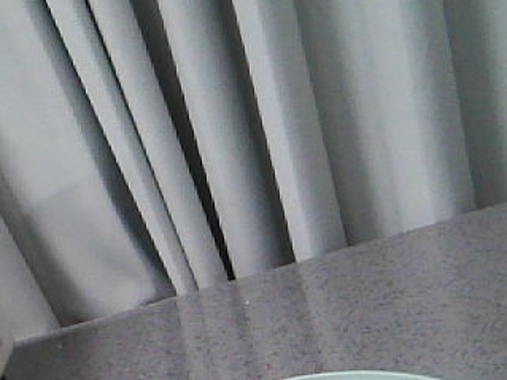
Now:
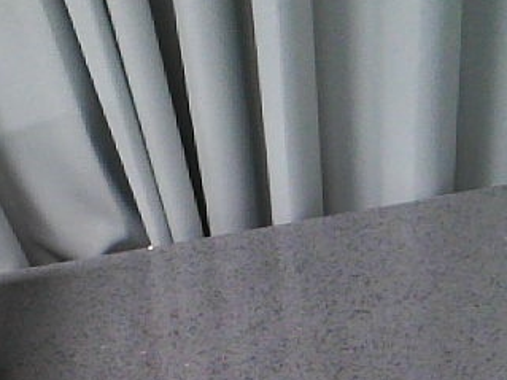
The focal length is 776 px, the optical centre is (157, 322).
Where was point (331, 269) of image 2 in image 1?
[353, 281]
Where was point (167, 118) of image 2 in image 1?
[179, 167]
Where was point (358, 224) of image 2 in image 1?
[379, 247]
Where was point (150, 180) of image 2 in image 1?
[170, 230]
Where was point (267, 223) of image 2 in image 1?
[290, 261]
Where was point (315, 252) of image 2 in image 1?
[337, 272]
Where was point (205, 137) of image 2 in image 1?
[218, 183]
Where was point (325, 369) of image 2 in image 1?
[347, 349]
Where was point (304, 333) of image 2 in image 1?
[326, 327]
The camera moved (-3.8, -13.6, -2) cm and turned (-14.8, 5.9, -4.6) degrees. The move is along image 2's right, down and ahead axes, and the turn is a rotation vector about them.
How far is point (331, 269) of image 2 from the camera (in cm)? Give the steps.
In image 1: (353, 281)
Lens distortion: small
Without the rotation = (353, 281) rotated by (14.8, -5.9, 4.6) degrees = (287, 89)
Parallax in y = 89 - 269 = -180 px
Pixels from centre = 89 - 322 = -233 px
Depth = (focal length * move down - pixels from centre * move ahead) / parallax = (776 * (-13.6) - (-233) * (-2)) / (-180) = (-10553.6 - 466) / (-180) = -11019.6 / (-180) = 61.2 cm
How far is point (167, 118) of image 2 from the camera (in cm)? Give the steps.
In image 1: (179, 167)
Lens distortion: small
Without the rotation = (179, 167) rotated by (14.8, -5.9, 4.6) degrees = (119, -59)
Parallax in y = -59 - 118 = -177 px
Pixels from centre = -59 - 322 = -381 px
Depth = (focal length * move down - pixels from centre * move ahead) / parallax = (776 * (-13.6) - (-381) * (-2)) / (-177) = (-10553.6 - 762) / (-177) = -11315.6 / (-177) = 63.9 cm
